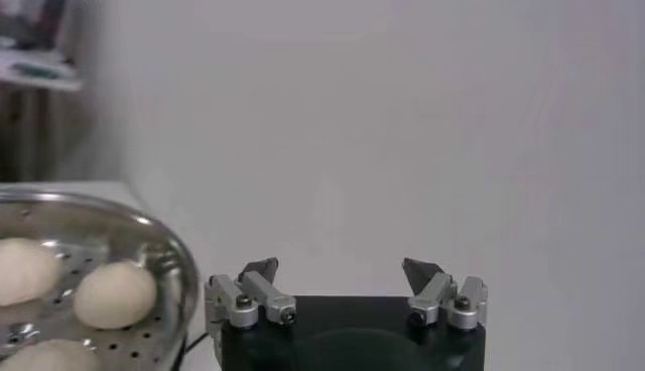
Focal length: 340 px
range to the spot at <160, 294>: 38.9 cm
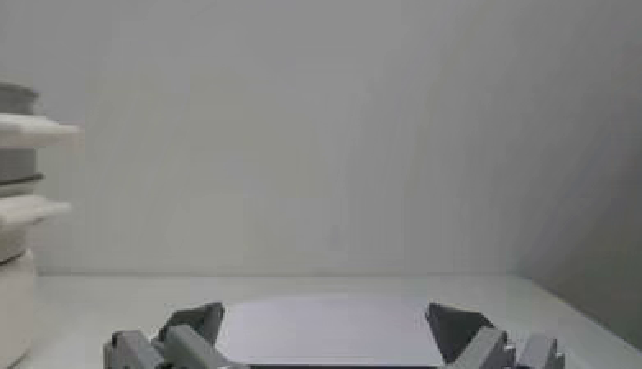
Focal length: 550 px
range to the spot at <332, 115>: 70.1 cm
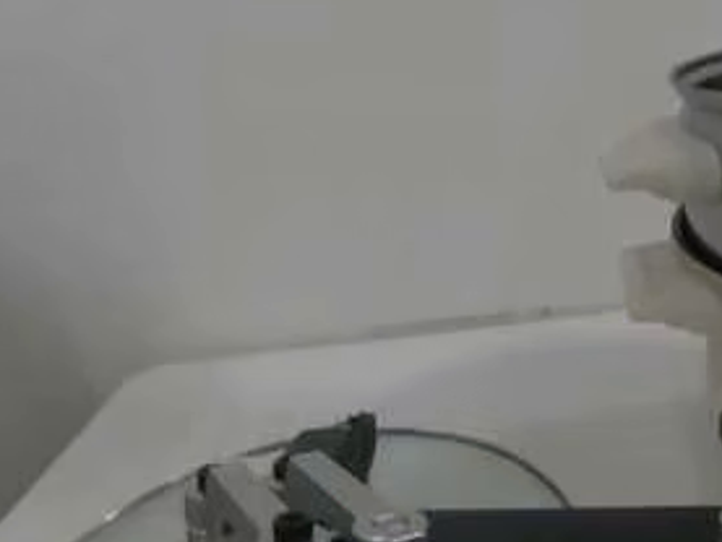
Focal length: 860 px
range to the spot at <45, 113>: 71.1 cm
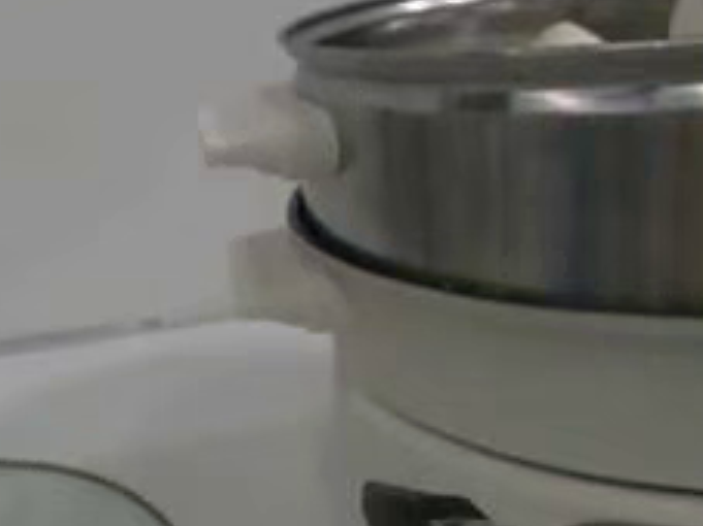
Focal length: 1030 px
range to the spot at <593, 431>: 32.3 cm
